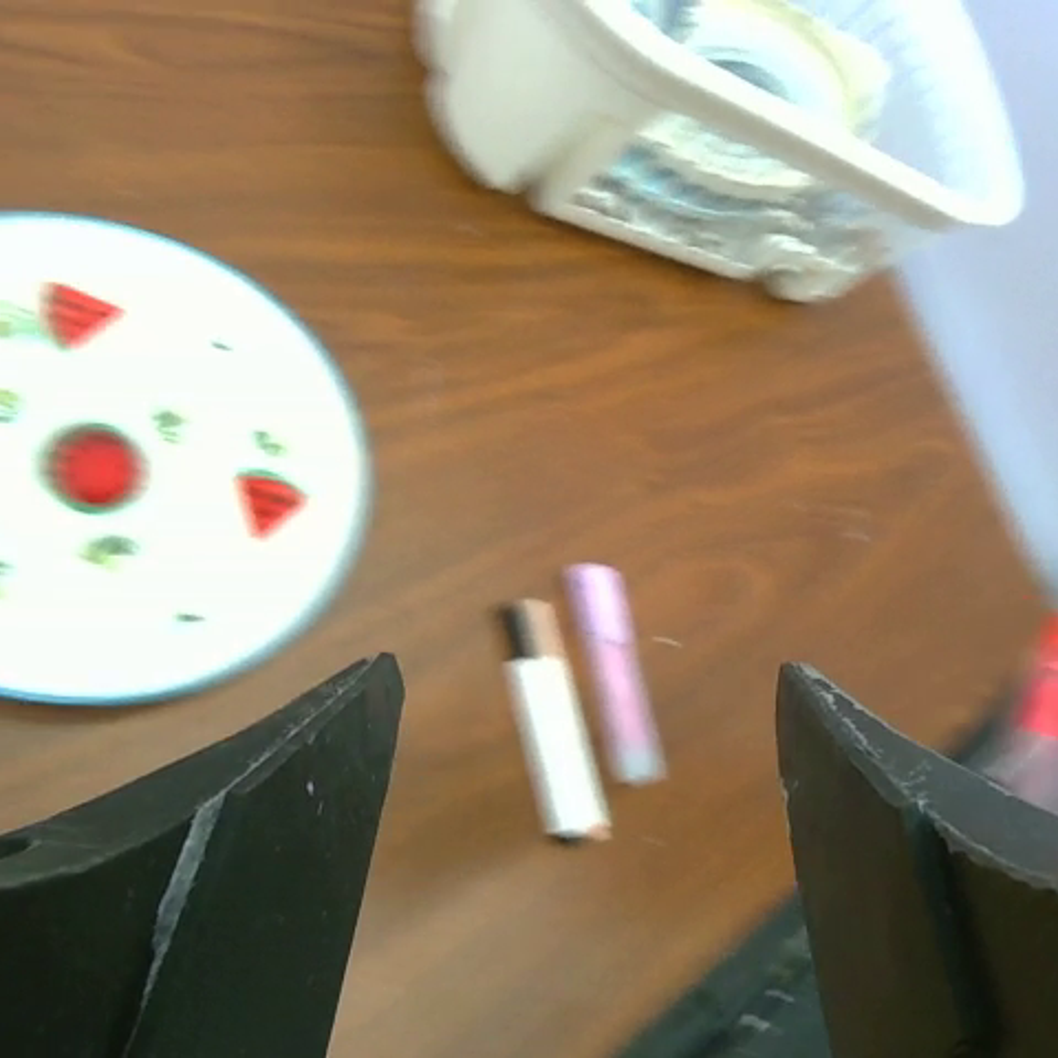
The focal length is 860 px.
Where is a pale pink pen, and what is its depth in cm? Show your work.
Position in the image: (613, 702)
Opposite edges: (589, 563), (639, 784)
Size in pixels = sqrt((639 - 589)^2 + (784 - 563)^2) = 227 px
Real size ≈ 11.9 cm
Depth = focal length * real size / size in pixels = 860 * 11.9 / 227 = 45.1 cm
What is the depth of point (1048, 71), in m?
0.72
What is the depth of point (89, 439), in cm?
34.5
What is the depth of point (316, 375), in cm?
40.2
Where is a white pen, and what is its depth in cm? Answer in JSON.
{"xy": [554, 748], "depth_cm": 42.6}
